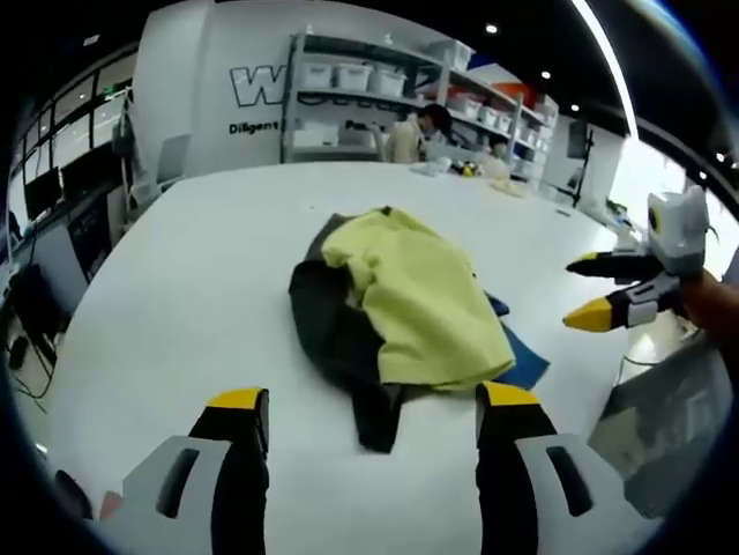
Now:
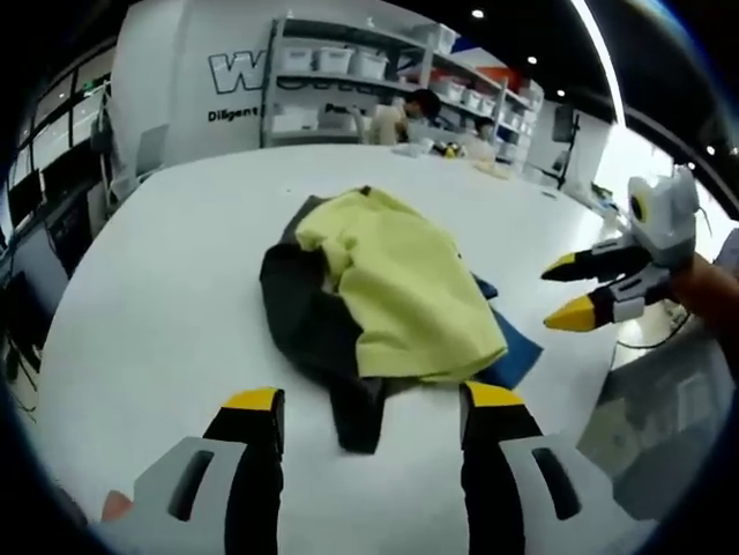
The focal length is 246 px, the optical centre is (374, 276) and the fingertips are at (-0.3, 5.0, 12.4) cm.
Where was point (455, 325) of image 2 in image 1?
[468, 339]
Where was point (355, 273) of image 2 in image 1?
[378, 289]
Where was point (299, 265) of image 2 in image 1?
[323, 280]
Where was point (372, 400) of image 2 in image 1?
[391, 404]
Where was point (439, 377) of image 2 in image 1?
[452, 386]
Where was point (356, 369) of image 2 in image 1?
[378, 376]
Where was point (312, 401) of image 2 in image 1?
[336, 405]
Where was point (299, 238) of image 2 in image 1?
[325, 255]
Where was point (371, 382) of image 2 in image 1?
[391, 387]
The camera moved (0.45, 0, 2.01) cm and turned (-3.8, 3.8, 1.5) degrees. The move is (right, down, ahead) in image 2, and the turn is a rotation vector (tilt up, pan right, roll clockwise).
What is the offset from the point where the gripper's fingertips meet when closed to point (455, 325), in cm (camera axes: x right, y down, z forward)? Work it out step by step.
In image 1: (468, 339)
Lens distortion: small
Corrected for the turn = (468, 339) rotated by (3.8, -3.8, -1.5) degrees = (450, 318)
Shift in y = 318 - 325 = -7 px, too small to triangulate
Depth by eye ≈ 17.6 cm
Right of the camera ≈ 6.1 cm
Down from the camera ≈ 3.7 cm
From the fingertips = (right, down, depth) - fingertips = (6.1, 3.7, 17.6) - (-0.3, 5.0, 12.4) = (6.4, -1.3, 5.2) cm
Would closing now pinch that exact spot? no
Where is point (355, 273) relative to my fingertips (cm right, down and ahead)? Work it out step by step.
In image 1: (378, 289)
Lens distortion: small
Corrected for the turn = (378, 289) rotated by (3.8, -3.8, -1.5) degrees = (362, 273)
Shift in x = 362 - 355 = 7 px, too small to triangulate
Depth by eye ≈ 20.5 cm
Right of the camera = (x - centre x) * depth / focal length = (355 - 374) * 20.5 / 246 = -1.6 cm
Down from the camera = (y - centre y) * depth / focal length = (273 - 276) * 20.5 / 246 = -0.2 cm
From the fingertips = (right, down, depth) - fingertips = (-1.6, -0.2, 20.5) - (-0.3, 5.0, 12.4) = (-1.3, -5.2, 8.1) cm
Would closing now pinch that exact spot? no
